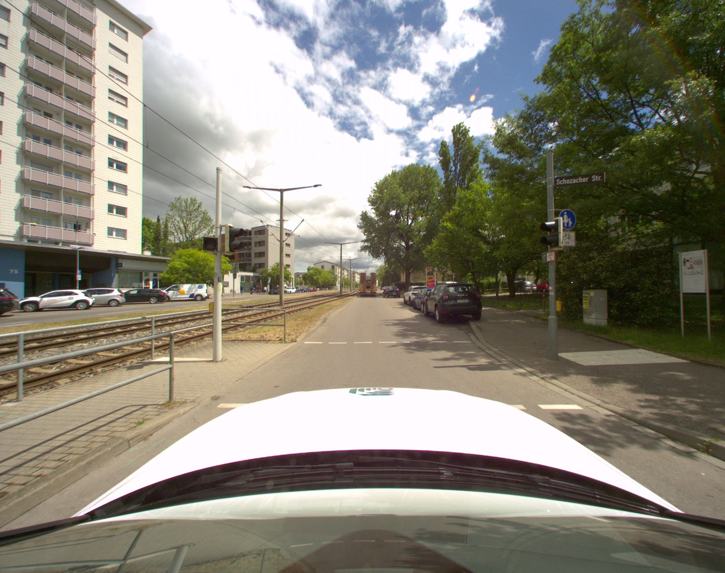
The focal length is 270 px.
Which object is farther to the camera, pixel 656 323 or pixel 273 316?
pixel 273 316

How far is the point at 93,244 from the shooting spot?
1213 inches

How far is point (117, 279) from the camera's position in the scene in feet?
100

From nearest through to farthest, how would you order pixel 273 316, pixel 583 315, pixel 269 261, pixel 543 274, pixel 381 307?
pixel 583 315, pixel 543 274, pixel 273 316, pixel 381 307, pixel 269 261

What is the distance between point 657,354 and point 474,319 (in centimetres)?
626

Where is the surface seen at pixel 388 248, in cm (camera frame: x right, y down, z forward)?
(321, -554, 4208)

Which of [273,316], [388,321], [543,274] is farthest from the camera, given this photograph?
[273,316]

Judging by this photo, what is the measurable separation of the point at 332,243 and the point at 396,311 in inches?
1480

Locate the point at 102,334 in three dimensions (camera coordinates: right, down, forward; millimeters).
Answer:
(-10128, 1871, 10379)

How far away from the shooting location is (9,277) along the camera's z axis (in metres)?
23.8

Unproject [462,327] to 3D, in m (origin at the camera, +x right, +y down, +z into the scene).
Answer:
(3.55, 1.56, 10.12)

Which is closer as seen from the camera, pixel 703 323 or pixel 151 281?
pixel 703 323

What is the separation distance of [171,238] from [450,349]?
62330 mm

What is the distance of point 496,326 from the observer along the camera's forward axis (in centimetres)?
942

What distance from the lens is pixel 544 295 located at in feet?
42.8

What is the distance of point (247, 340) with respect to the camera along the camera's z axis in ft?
25.1

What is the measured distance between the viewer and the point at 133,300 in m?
25.9

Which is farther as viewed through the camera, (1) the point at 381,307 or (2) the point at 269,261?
(2) the point at 269,261

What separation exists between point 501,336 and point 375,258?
1522 inches

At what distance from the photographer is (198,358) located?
5.79 meters

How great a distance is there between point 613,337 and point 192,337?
1174 cm

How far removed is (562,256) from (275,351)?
9.16 meters

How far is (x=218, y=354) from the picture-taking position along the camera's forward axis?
18.4 feet
